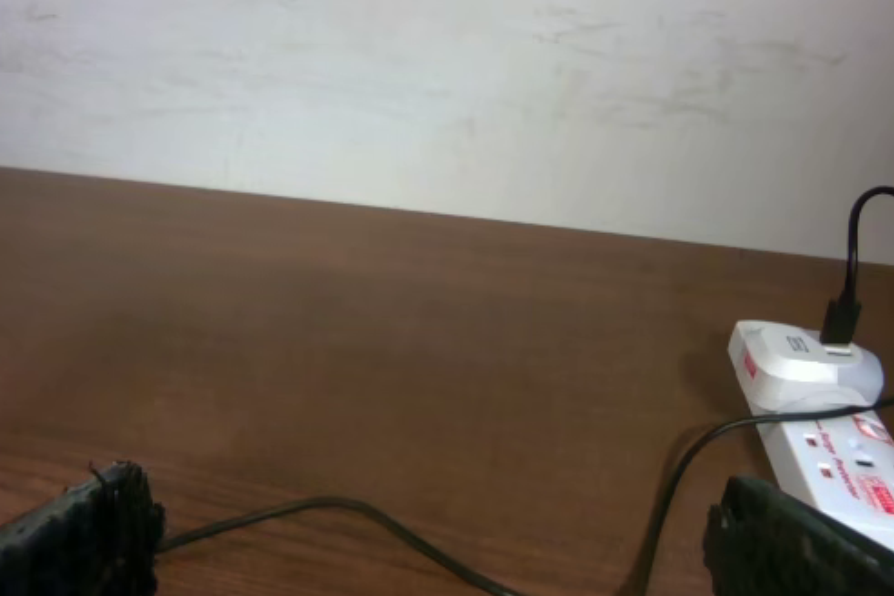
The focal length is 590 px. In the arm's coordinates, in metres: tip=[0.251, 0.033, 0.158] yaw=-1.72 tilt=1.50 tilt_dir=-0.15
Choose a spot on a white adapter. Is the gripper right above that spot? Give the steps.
White adapter: pixel (842, 467)
Going straight down, the gripper lands: below the picture
Offset right in the picture: about 0.211 m
Offset up in the picture: about 0.153 m
Picture right, in the arm's axes = (cos(yaw), sin(yaw)) = (cos(-1.72), sin(-1.72)) = (-0.149, -0.989)
Picture up, in the arm's axes = (-sin(yaw), cos(yaw)) = (0.989, -0.149)
Move = offset right * picture right + offset up * picture up = 0.211 * (-0.149, -0.989) + 0.153 * (0.989, -0.149) = (0.120, -0.231) m
Goal = tip + move = (0.251, 0.033) + (0.120, -0.231) = (0.371, -0.198) m
Length of the move = sqrt(0.120^2 + (-0.231)^2) = 0.260 m
Lined up (within 0.02 m)? 0.260 >= 0.02, so no
